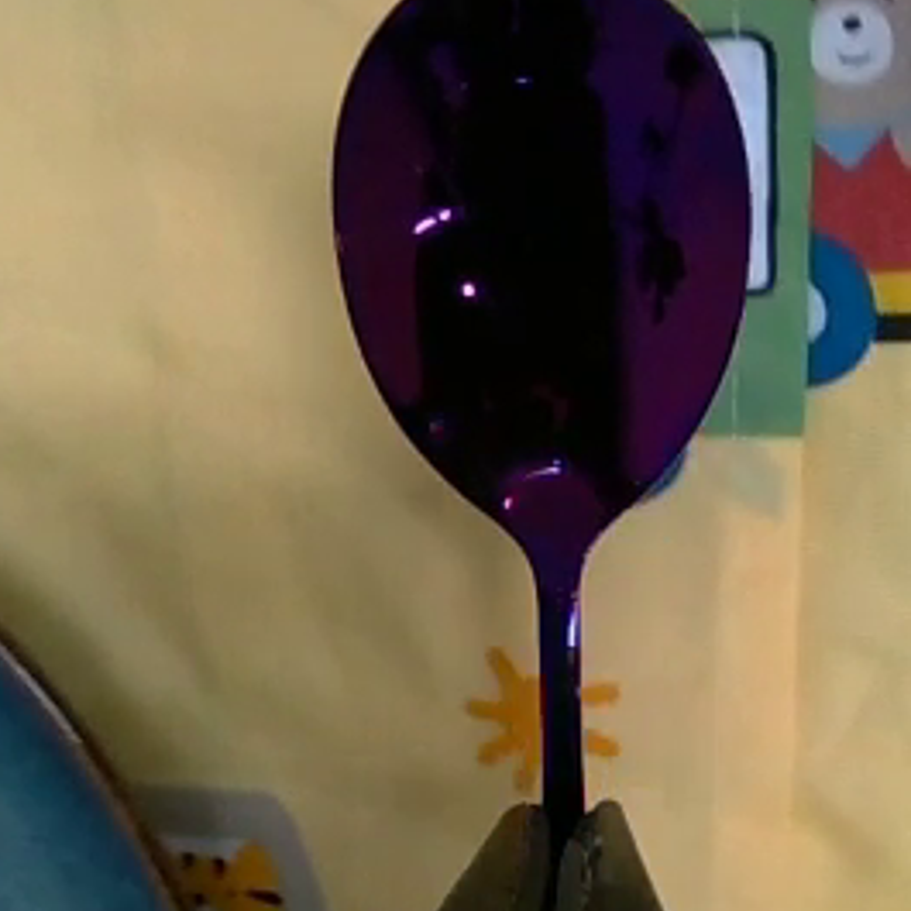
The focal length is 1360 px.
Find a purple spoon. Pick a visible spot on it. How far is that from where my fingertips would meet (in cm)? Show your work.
Where the fingertips would meet: at (567, 832), depth ≈ 14.9 cm
Purple spoon: at (541, 235), depth ≈ 12.2 cm
Forward = object depth − fingertip depth = 12.2 − 14.9 = -2.7 cm
Right of the fingertips ≈ -0.1 cm
Down from the fingertips ≈ -5.7 cm
Total distance = √(forward² + right² + down²) = √((-2.7)² + (-0.1)² + (-5.7)²) = 6.3 cm
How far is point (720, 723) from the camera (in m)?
0.175
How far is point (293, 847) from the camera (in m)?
0.178
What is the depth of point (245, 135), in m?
0.160
